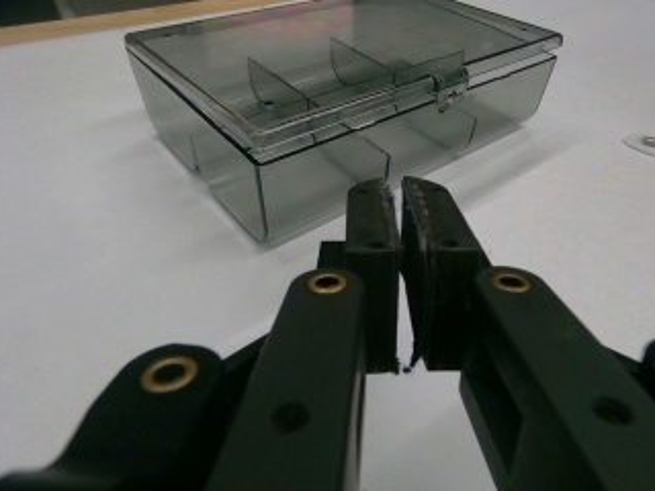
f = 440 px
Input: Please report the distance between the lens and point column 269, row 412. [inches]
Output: ~2.0 in
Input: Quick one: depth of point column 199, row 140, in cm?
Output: ~19.1 cm
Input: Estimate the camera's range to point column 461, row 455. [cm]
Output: ~12.5 cm
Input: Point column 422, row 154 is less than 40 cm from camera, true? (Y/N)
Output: Y
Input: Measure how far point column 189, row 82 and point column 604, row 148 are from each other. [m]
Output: ~0.228 m
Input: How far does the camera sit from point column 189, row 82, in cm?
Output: ~17.9 cm
